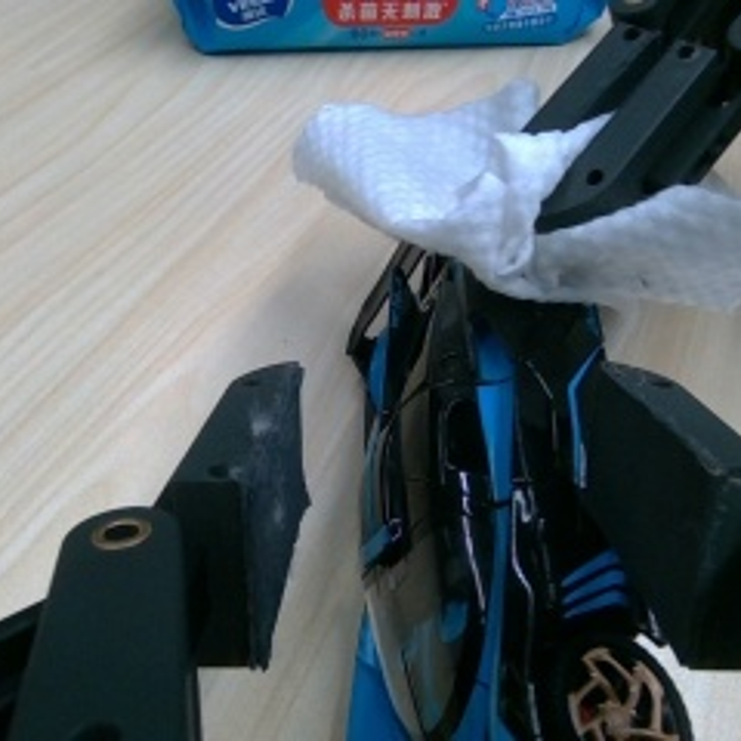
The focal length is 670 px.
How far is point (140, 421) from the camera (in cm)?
18.5
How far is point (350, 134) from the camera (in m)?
0.14
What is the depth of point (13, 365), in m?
0.20
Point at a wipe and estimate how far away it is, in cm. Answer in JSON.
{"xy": [430, 177], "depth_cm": 13.1}
